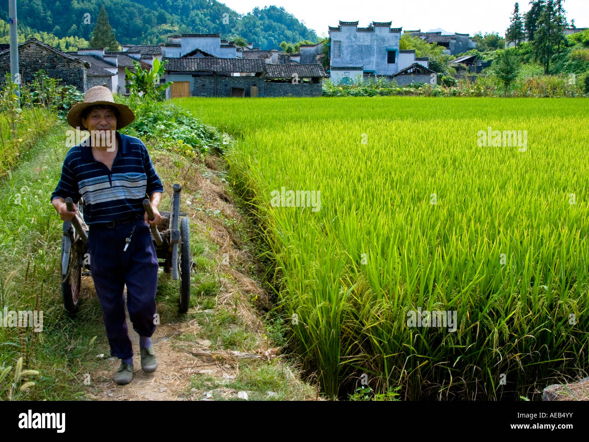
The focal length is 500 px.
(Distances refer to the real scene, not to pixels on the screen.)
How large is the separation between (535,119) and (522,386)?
351 inches

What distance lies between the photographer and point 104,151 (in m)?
2.35

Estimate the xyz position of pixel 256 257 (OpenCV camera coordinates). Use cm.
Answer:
(-35, 33, 457)

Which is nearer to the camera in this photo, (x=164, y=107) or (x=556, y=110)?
(x=164, y=107)

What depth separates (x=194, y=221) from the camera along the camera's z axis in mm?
4404

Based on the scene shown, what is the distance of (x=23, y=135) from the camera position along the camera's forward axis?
7447 millimetres

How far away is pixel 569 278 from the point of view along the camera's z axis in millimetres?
2659

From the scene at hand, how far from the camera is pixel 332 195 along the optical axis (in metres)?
4.08

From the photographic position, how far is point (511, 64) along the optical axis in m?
24.3

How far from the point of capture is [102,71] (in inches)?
1214

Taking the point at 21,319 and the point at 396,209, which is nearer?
the point at 21,319

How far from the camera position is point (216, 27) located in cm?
7522

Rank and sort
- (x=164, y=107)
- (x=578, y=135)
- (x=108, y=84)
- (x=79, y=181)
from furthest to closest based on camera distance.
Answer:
(x=108, y=84) → (x=164, y=107) → (x=578, y=135) → (x=79, y=181)

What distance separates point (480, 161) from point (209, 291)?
3.48 m

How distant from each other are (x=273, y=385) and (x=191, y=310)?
3.02 feet

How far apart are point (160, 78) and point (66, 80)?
11015 millimetres

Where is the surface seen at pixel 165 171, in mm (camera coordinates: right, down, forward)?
(-1416, -538, 5476)

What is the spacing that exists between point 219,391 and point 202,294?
103cm

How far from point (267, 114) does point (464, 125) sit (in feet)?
14.6

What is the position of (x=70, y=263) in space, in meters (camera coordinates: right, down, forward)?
(-1.20, 0.23, 2.69)

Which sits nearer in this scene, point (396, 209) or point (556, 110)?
point (396, 209)

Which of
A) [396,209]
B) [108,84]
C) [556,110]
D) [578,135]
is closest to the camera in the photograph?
[396,209]

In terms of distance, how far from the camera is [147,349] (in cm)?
242
